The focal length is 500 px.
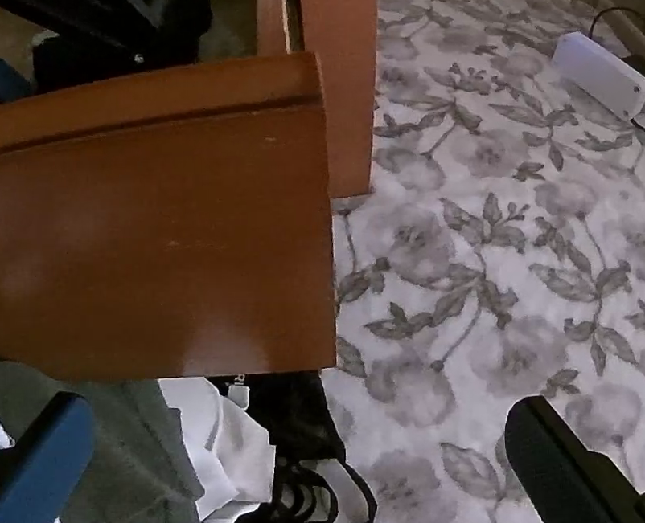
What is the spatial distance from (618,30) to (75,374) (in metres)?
0.711

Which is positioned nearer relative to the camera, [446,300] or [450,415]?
[450,415]

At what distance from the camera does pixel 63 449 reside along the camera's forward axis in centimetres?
8.9

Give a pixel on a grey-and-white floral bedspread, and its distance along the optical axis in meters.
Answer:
(543, 247), 0.369 meters

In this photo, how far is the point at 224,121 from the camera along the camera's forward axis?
0.290 feet

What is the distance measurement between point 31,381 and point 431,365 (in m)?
0.246

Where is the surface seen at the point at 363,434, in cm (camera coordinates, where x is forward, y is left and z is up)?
(30.4, -2.7, -11.1)

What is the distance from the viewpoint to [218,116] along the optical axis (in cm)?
8.8

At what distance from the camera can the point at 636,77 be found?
41.2cm

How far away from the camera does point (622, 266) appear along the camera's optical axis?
1.173ft

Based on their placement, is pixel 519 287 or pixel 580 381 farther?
pixel 519 287

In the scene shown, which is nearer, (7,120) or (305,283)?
(7,120)

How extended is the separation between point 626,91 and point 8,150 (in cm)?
53.4

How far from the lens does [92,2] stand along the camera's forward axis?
0.135m

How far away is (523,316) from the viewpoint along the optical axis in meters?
0.340

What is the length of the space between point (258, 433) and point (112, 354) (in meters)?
0.118

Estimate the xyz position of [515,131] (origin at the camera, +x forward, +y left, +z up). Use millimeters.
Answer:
(435, -185, 123)

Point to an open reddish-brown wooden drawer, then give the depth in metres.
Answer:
(62, 232), 0.112 metres

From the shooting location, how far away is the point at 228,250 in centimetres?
12.4
